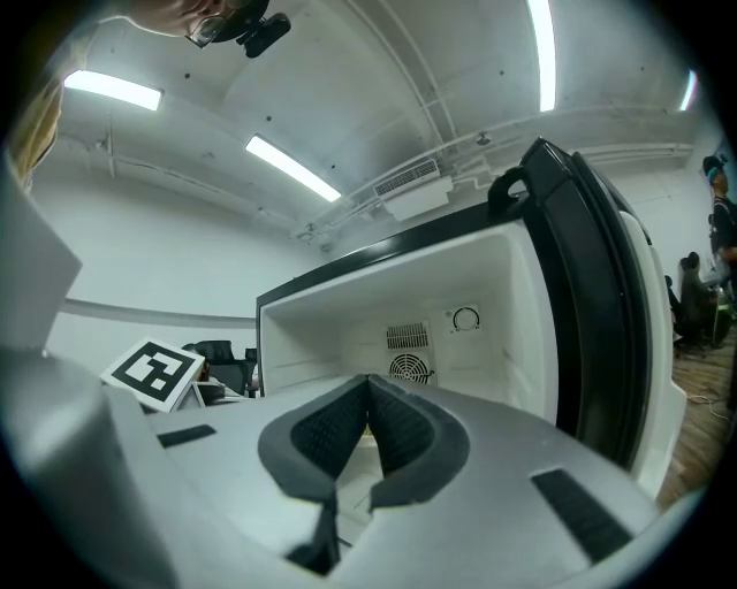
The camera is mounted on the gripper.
the open fridge seen at (410, 368) camera depth = 31 cm
more remote of the spot at pixel (286, 342) and the spot at pixel (445, 217) = the spot at pixel (286, 342)
the spot at pixel (301, 360) distance from viewpoint = 32 cm
